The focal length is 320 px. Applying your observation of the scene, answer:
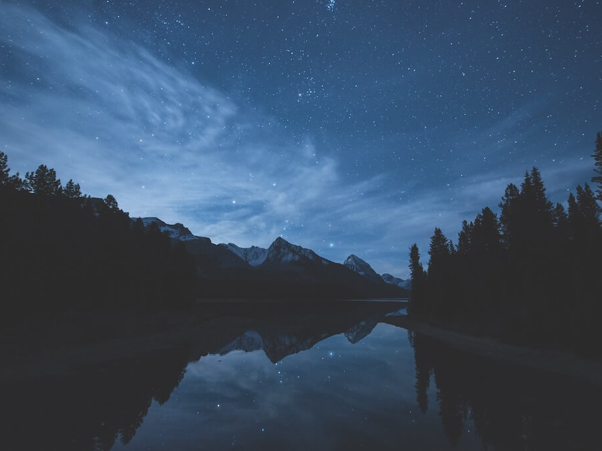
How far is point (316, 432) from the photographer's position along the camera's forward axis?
11926mm

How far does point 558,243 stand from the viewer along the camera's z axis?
3662cm

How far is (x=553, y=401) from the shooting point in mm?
14366

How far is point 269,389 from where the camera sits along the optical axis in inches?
702

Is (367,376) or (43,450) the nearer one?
(43,450)

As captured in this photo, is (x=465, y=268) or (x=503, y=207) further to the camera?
(x=465, y=268)

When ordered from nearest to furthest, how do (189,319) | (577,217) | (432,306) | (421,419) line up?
(421,419) → (577,217) → (189,319) → (432,306)

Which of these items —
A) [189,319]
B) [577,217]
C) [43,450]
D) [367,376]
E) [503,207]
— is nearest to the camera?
[43,450]

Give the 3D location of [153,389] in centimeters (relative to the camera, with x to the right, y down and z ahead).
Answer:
(-786, 879, 1729)

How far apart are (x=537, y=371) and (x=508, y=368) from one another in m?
1.69

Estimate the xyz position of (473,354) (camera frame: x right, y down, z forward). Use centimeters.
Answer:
(1558, 1165, 2763)

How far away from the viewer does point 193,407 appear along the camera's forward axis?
14.7 metres

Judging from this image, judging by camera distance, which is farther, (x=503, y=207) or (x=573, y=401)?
(x=503, y=207)

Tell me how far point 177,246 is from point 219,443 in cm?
7020

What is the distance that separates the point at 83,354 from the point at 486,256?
53.9 meters

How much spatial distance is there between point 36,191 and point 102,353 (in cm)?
3613

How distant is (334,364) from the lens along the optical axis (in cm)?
2443

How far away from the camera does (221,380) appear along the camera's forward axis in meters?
19.9

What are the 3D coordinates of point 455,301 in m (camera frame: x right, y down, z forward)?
(29.70, 14.70, 59.15)

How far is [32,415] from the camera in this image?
1300 cm

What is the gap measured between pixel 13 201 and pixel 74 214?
15.3 m

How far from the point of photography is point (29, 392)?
16.0 metres

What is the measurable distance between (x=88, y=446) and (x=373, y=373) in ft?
54.5
